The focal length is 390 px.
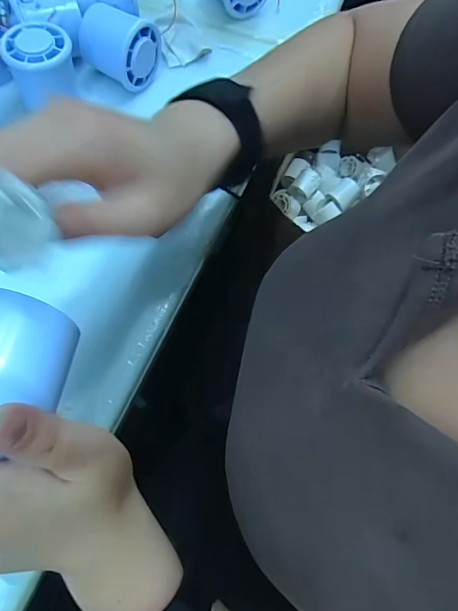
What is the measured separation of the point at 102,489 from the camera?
14.2cm

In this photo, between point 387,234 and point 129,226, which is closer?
point 129,226

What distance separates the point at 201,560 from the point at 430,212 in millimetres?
478

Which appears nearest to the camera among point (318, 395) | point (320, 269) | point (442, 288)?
point (442, 288)

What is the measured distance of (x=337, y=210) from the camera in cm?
87.7

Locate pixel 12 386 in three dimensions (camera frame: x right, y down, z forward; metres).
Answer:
(-0.077, 0.029, 0.127)

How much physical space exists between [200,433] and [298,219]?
0.577 meters

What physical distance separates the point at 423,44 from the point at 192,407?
45.9 cm

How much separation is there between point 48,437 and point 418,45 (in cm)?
25.0

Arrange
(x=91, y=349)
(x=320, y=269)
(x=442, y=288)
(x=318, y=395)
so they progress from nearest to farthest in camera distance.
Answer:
(x=442, y=288), (x=318, y=395), (x=320, y=269), (x=91, y=349)

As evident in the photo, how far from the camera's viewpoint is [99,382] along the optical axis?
0.869ft

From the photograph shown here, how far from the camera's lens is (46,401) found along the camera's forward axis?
13.5 centimetres

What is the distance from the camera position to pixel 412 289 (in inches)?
5.82

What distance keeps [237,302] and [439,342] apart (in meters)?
0.382

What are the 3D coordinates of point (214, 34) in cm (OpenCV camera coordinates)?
(-1.9, -28.2, 42.0)

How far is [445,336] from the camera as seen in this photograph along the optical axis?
153 millimetres

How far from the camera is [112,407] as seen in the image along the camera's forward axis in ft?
0.865

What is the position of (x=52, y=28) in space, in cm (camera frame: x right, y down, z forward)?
(-14.8, -22.7, 31.4)

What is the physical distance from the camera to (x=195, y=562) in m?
0.465

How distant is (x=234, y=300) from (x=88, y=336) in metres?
0.281

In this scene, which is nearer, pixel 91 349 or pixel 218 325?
pixel 91 349

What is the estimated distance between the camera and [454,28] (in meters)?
0.196

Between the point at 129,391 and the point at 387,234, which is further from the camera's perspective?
the point at 129,391
